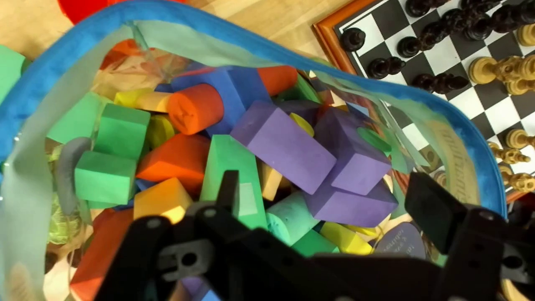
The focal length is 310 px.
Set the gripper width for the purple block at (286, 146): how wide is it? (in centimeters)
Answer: 4 cm
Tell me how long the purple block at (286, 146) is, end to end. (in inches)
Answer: 3 in
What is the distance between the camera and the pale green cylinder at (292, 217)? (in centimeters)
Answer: 26 cm
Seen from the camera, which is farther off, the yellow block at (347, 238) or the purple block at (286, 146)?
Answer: the yellow block
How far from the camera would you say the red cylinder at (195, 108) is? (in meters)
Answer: 0.24 m
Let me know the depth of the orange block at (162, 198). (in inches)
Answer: 9 in
